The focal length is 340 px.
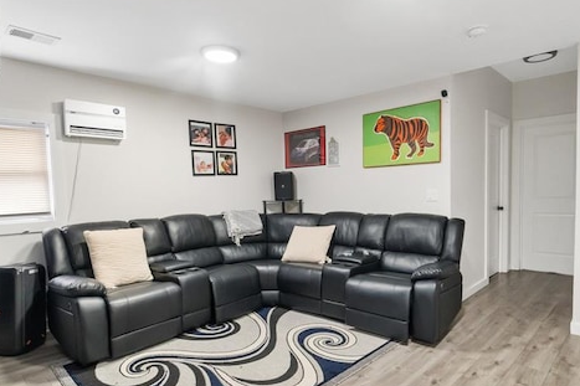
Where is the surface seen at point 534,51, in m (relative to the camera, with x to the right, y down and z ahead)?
(2.15, -1.24, 2.86)

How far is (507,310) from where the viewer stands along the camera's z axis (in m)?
3.25

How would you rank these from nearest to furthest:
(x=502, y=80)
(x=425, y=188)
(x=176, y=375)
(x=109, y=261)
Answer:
1. (x=176, y=375)
2. (x=109, y=261)
3. (x=425, y=188)
4. (x=502, y=80)

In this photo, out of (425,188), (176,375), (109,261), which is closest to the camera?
(176,375)

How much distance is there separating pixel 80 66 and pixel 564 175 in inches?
222

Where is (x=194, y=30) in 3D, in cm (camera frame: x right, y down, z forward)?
(-69, -118, 252)

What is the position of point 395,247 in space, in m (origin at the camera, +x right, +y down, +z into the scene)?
(1.09, 0.56, 3.44)

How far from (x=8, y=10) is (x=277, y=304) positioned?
3180 millimetres

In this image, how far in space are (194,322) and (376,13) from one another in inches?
112

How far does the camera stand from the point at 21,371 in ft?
8.32

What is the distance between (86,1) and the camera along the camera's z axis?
2.14 meters

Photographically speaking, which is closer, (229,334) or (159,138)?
(229,334)

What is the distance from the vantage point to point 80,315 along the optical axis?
2.45 metres

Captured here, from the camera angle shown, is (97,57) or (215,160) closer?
(97,57)

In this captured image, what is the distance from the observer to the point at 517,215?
15.2 feet

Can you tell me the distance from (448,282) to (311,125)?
9.48 feet

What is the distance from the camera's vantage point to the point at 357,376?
2270 millimetres

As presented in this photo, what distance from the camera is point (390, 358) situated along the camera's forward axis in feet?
8.23

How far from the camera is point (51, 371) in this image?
2509 mm

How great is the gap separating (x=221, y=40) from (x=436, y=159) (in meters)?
2.40

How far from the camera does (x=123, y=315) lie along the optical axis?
2.59m

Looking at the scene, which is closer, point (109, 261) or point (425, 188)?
point (109, 261)

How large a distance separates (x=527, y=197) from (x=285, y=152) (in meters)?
3.51
